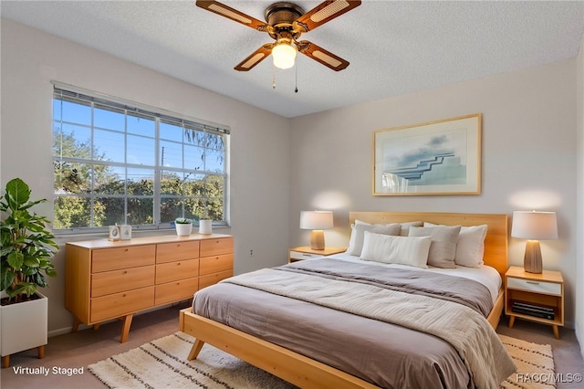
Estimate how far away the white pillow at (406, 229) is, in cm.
366.3
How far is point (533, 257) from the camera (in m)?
3.01
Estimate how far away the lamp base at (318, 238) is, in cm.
444.1
